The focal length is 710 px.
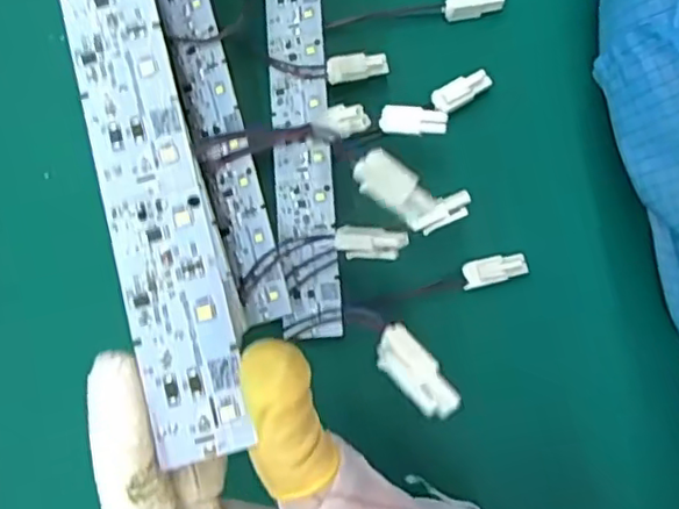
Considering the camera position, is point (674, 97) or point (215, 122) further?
point (215, 122)

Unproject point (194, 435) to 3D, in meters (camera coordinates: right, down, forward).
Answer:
(-0.034, 0.042, 0.167)

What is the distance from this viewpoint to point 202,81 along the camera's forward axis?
0.965ft

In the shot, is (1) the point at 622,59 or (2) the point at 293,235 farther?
(2) the point at 293,235

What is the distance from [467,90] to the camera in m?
0.31

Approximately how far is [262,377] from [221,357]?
0.01 metres

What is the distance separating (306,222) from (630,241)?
140 mm

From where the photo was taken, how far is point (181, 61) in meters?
0.30

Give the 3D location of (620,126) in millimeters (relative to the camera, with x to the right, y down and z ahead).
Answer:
(103, -48, 263)

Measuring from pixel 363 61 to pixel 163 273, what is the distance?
0.16 meters

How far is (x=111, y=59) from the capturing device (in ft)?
0.58

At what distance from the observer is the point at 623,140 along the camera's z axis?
10.31 inches

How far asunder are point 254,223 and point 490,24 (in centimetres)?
14.3

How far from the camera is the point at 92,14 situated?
0.18 metres

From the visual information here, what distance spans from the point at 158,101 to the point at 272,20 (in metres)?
0.14

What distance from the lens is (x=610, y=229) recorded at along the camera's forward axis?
310 millimetres

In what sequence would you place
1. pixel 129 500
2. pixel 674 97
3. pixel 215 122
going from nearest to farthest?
pixel 129 500
pixel 674 97
pixel 215 122

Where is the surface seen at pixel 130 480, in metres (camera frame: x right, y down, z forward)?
(-0.046, 0.049, 0.158)

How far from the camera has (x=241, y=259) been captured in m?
0.29

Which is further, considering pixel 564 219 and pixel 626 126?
pixel 564 219

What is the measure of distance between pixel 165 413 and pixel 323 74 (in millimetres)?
176

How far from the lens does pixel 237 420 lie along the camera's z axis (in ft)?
0.55

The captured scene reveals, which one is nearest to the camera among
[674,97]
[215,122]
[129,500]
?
[129,500]
